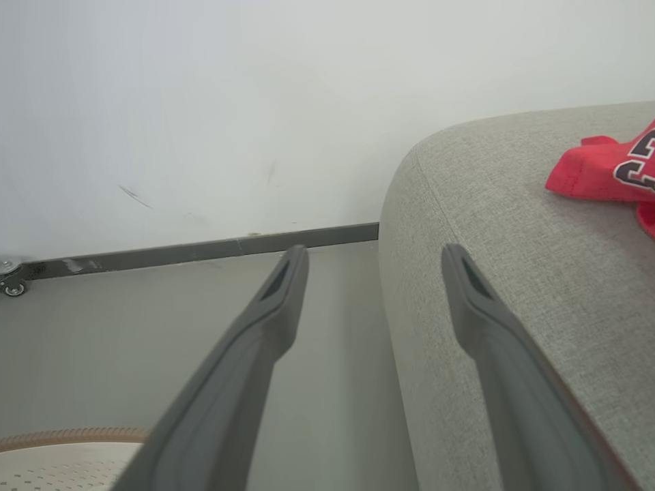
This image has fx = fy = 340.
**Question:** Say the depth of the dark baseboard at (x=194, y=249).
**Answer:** 0.761 meters.

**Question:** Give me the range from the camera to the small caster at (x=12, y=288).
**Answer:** 0.751 meters.

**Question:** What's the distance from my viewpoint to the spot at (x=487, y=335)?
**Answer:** 0.078 meters.

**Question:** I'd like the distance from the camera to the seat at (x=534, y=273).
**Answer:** 0.181 meters.

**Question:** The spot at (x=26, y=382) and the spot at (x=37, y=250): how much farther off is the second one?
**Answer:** 0.154 meters.

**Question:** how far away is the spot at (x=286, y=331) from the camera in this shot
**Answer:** 0.089 meters.

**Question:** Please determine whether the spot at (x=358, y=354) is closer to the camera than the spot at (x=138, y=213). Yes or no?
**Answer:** Yes.

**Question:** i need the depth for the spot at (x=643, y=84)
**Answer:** 0.542 meters.

